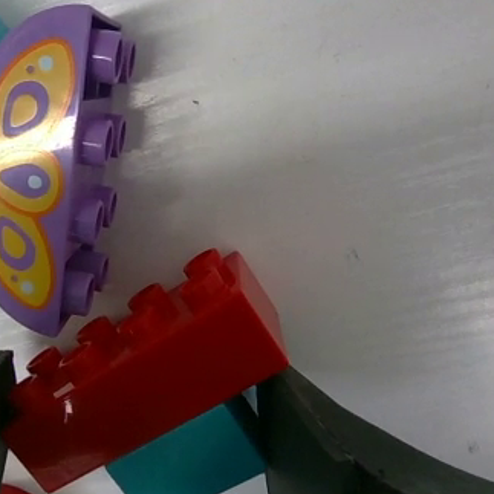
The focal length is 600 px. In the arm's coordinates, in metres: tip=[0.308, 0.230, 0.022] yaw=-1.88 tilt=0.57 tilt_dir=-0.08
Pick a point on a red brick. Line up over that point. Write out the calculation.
Red brick: pixel (146, 375)
Spot straight below the gripper: (135, 369)
Offset right in the image ≈ 0.007 m
Offset up in the image ≈ 0.011 m
Image right, in the arm's axes = (cos(yaw), sin(yaw)) = (cos(-1.88), sin(-1.88)) = (-0.304, -0.953)
Image up, in the arm's axes = (-sin(yaw), cos(yaw)) = (0.953, -0.304)
Move = offset right * image right + offset up * image up = 0.007 * (-0.304, -0.953) + 0.011 * (0.953, -0.304) = (0.008, -0.010) m
Target = tip + move = (0.308, 0.230) + (0.008, -0.010) = (0.316, 0.220) m
Length of the move = sqrt(0.008^2 + (-0.010)^2) = 0.013 m
Lined up already (within 0.02 m)? 0.013 < 0.02, so yes
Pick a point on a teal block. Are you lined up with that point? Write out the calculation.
Teal block: pixel (188, 470)
Spot straight below the gripper: (135, 369)
Offset right in the image ≈ 0.015 m
Offset up in the image ≈ -0.015 m
Image right, in the arm's axes = (cos(yaw), sin(yaw)) = (cos(-1.88), sin(-1.88)) = (-0.304, -0.953)
Image up, in the arm's axes = (-sin(yaw), cos(yaw)) = (0.953, -0.304)
Move = offset right * image right + offset up * image up = 0.015 * (-0.304, -0.953) + (-0.015) * (0.953, -0.304) = (-0.019, -0.010) m
Target = tip + move = (0.308, 0.230) + (-0.019, -0.010) = (0.289, 0.220) m
Length of the move = sqrt((-0.019)^2 + (-0.010)^2) = 0.021 m
Lined up (within 0.02 m)? 0.021 >= 0.02, so no
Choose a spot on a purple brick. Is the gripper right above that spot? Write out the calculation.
Purple brick: pixel (39, 161)
Spot straight below the gripper: (135, 369)
Offset right in the image ≈ -0.013 m
Offset up in the image ≈ 0.053 m
Image right, in the arm's axes = (cos(yaw), sin(yaw)) = (cos(-1.88), sin(-1.88)) = (-0.304, -0.953)
Image up, in the arm's axes = (-sin(yaw), cos(yaw)) = (0.953, -0.304)
Move = offset right * image right + offset up * image up = -0.013 * (-0.304, -0.953) + 0.053 * (0.953, -0.304) = (0.054, -0.004) m
Target = tip + move = (0.308, 0.230) + (0.054, -0.004) = (0.362, 0.226) m
Length of the move = sqrt(0.054^2 + (-0.004)^2) = 0.054 m
Lined up (within 0.02 m)? 0.054 >= 0.02, so no
